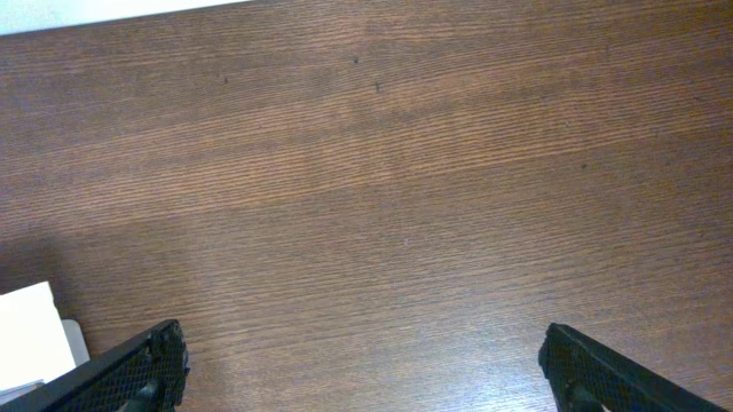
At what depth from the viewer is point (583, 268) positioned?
26.8 cm

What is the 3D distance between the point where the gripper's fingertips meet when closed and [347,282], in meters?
0.172

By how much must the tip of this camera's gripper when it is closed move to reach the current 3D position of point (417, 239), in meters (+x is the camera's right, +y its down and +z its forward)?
(0.039, -0.010, 0.172)

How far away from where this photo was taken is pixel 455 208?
0.269m

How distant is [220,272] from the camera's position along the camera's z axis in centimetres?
26.4

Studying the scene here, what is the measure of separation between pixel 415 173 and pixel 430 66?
0.080 metres

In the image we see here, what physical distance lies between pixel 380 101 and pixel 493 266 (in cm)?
14.5

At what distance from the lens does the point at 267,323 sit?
0.861ft

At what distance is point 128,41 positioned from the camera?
0.272 metres

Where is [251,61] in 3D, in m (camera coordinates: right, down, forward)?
(-0.082, -0.105, 0.272)

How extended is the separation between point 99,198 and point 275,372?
178 mm

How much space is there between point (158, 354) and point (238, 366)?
0.656 ft

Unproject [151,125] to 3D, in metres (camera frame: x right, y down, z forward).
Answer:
(-0.154, -0.058, 0.269)

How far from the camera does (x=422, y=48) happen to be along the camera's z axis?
0.901 feet

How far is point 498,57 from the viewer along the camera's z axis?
0.275 metres

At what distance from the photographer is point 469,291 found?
266mm

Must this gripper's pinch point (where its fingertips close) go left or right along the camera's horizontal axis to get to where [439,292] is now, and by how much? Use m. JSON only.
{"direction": "right", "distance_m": 0.054}

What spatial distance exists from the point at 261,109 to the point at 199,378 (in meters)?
0.197

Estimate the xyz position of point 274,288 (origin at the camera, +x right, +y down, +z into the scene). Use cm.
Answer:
(-6.3, 6.0, 26.4)

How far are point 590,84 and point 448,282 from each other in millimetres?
182

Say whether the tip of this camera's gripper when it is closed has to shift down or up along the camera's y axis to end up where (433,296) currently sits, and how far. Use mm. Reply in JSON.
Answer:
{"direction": "down", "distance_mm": 31}

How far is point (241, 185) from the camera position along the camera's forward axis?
267mm
